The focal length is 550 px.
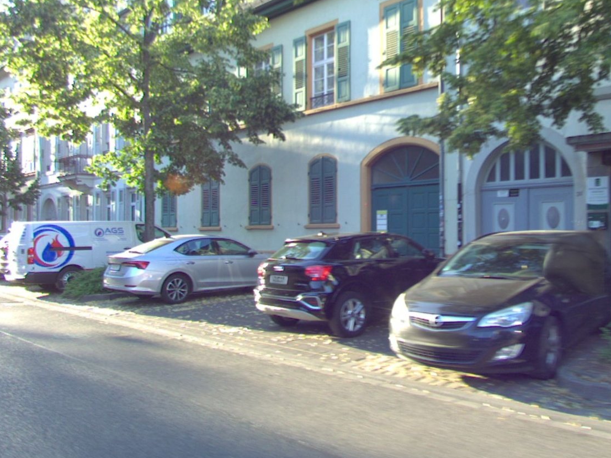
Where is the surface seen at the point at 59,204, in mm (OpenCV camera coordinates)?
(-13929, -1340, 33413)

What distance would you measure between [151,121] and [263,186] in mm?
5250

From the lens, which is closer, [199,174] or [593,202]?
[593,202]

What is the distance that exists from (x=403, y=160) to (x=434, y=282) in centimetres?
1141

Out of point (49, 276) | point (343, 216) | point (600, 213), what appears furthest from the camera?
point (343, 216)

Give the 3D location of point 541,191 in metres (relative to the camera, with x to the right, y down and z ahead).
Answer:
(5.41, -0.83, 12.10)

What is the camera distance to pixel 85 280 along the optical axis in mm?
13981

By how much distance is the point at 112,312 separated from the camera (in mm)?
11858

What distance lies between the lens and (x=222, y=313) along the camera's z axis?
11059 mm

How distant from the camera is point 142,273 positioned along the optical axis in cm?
1188

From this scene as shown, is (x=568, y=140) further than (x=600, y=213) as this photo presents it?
No

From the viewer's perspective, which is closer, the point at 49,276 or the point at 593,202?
the point at 593,202

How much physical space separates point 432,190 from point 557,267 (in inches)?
304

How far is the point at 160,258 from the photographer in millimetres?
12220

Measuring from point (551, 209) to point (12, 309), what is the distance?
12142mm

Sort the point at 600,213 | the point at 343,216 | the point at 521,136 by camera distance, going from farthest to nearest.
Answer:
the point at 343,216 > the point at 600,213 > the point at 521,136

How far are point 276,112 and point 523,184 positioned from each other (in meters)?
6.35

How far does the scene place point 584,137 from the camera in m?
9.66

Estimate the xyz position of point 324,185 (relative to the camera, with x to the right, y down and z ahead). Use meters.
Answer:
(0.62, -1.32, 17.23)

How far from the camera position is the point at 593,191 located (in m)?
10.9

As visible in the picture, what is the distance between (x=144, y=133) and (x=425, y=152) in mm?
7526

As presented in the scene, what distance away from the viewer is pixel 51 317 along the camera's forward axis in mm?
11453

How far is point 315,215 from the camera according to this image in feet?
57.2
